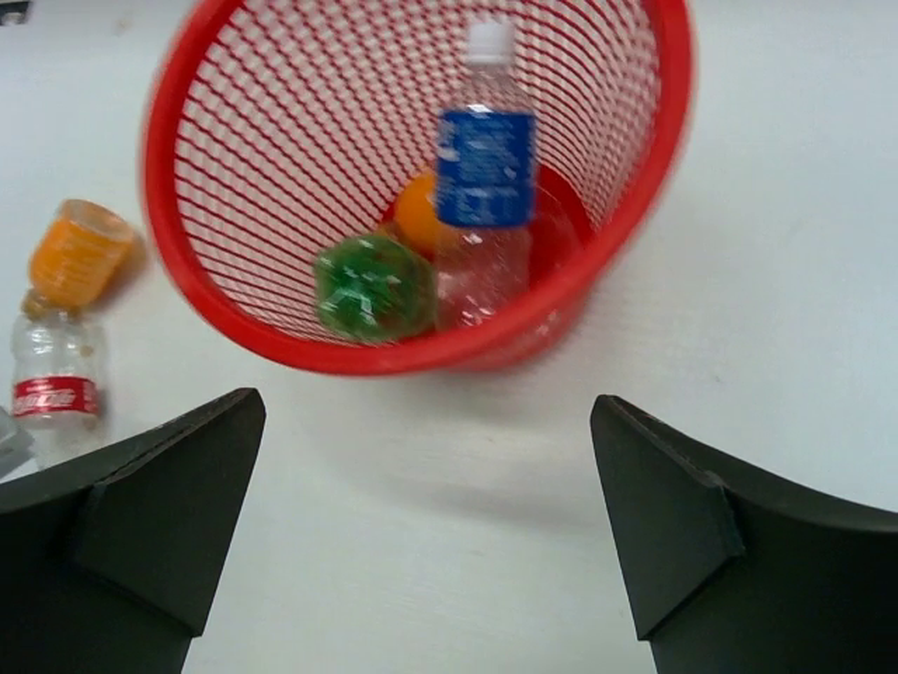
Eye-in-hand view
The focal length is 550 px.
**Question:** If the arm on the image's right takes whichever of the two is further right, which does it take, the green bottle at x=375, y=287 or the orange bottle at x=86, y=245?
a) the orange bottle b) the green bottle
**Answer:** b)

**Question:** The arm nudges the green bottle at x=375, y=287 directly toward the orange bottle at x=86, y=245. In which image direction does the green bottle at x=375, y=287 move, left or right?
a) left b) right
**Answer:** a)

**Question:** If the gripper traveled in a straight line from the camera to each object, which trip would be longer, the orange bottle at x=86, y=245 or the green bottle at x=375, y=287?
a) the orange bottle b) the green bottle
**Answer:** a)

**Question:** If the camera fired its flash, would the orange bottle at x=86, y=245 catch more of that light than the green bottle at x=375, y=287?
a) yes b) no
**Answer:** b)

